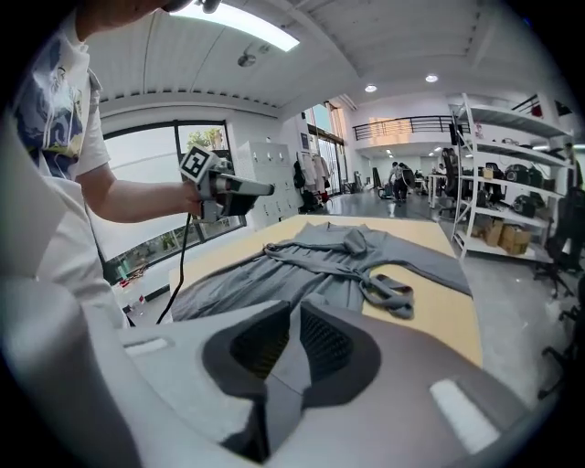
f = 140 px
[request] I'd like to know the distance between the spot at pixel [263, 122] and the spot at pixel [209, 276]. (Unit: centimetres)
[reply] Roughly 328.8 cm.
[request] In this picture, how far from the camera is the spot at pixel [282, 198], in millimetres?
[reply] About 2558 mm from the camera.
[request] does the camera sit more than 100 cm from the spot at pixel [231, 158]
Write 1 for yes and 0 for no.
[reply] 1
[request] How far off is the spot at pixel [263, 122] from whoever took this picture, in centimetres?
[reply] It's 245.9 cm away.
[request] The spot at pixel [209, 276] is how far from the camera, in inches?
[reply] It's 17.4 in away.
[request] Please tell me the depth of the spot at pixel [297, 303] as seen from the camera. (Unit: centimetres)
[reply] It's 28.6 cm away.
